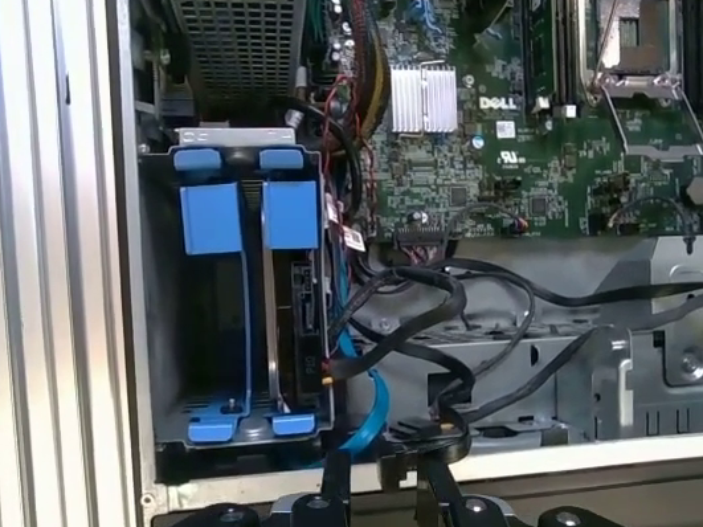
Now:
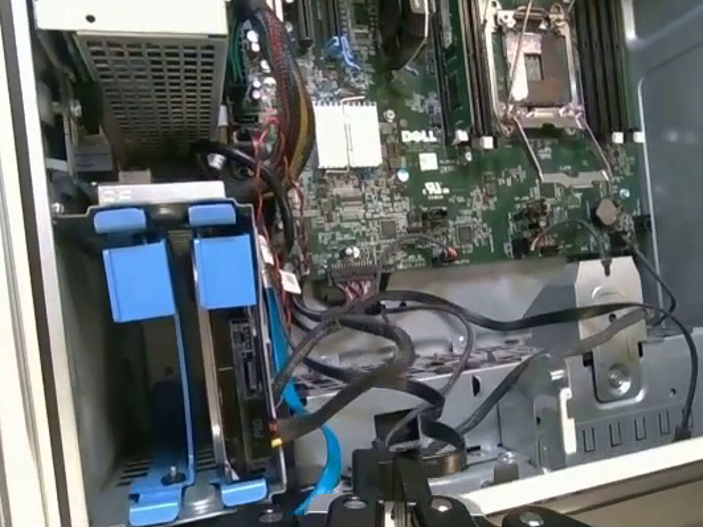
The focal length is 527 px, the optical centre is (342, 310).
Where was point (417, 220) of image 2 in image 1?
[489, 189]
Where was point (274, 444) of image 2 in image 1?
[325, 381]
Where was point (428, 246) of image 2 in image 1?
[498, 216]
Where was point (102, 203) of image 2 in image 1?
[182, 143]
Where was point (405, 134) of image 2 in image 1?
[484, 100]
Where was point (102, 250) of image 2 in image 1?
[180, 188]
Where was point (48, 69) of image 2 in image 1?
[142, 18]
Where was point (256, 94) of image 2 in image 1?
[335, 56]
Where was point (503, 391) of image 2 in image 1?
[562, 361]
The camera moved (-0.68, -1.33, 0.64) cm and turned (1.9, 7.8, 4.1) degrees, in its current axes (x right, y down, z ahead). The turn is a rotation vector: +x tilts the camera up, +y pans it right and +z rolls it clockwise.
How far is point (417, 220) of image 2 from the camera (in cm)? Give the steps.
In image 1: (489, 189)
Lens distortion: small
Without the rotation = (489, 189) rotated by (-1.9, -7.8, -4.1) degrees = (405, 203)
Shift in y = 203 − 220 = -17 px
Pixels from centre = 203 − 310 = -107 px
Depth = (focal length × move down − pixels from centre × move ahead) ÷ shift = (527 × (-1.33) − (-107) × 0.64) ÷ (-17) = (-700.91 − (-68.48)) ÷ (-17) = -632.43 ÷ (-17) = 37.2 cm
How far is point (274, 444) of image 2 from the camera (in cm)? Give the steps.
In image 1: (325, 381)
Lens distortion: small
Without the rotation = (325, 381) rotated by (-1.9, -7.8, -4.1) degrees = (258, 404)
Shift in y = 404 − 444 = -40 px
Pixels from centre = 404 − 310 = 94 px
Depth = (focal length × move down − pixels from centre × move ahead) ÷ shift = (527 × (-1.33) − 94 × 0.64) ÷ (-40) = (-700.91 − 60.16) ÷ (-40) = -761.07 ÷ (-40) = 19.0 cm
